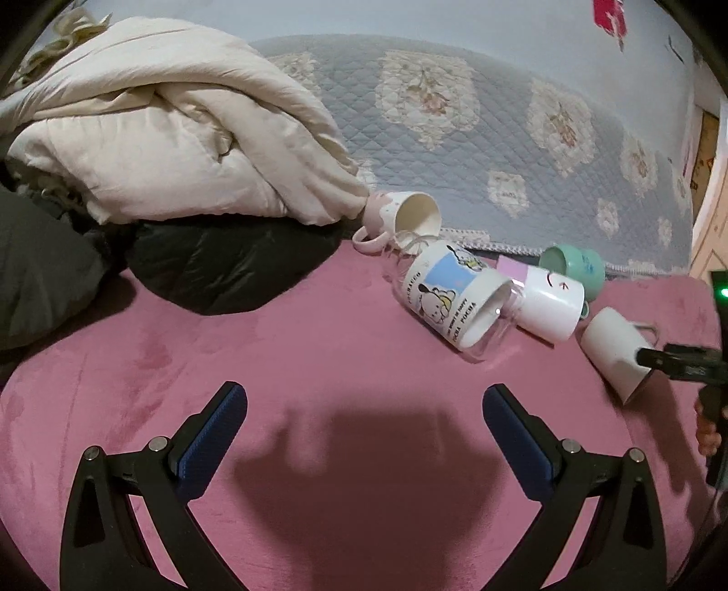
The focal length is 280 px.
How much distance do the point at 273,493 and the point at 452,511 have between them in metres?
0.12

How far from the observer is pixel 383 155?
0.44 metres

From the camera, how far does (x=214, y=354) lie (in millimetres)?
221

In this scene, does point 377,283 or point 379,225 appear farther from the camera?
point 379,225

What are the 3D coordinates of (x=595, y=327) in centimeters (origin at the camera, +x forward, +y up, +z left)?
(26.0, -2.9, -29.2)

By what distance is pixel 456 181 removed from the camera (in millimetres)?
444

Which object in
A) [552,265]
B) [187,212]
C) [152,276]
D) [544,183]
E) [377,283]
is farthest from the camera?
[544,183]

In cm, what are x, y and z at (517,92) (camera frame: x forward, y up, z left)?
(35.4, 40.0, -29.5)

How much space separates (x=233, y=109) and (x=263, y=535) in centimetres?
34.3

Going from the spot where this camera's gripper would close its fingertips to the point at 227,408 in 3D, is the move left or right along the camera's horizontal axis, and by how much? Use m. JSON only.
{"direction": "left", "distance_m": 0.050}

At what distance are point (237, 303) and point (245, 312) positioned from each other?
1.2 cm

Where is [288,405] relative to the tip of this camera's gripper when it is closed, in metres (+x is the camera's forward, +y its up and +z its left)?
(0.061, -0.040, 0.054)

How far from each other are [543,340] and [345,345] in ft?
0.75

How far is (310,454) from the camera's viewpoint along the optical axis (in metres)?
0.17

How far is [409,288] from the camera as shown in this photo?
25.4cm

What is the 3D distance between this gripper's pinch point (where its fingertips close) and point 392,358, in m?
0.11

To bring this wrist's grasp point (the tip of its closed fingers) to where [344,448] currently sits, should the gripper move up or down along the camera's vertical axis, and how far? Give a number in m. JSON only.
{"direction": "down", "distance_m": 0.063}

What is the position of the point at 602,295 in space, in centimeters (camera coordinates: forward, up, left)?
(37.2, 1.5, -44.2)

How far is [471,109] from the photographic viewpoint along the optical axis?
0.39 metres

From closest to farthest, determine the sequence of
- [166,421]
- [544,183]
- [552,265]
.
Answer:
[166,421] < [552,265] < [544,183]

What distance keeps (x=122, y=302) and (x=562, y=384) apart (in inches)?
19.07

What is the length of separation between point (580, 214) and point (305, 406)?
2.041 feet

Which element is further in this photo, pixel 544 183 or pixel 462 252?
pixel 544 183

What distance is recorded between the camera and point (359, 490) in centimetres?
14.9

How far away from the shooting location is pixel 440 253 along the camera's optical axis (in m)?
0.24

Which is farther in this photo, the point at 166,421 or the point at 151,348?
the point at 151,348

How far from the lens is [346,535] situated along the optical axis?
0.12 m
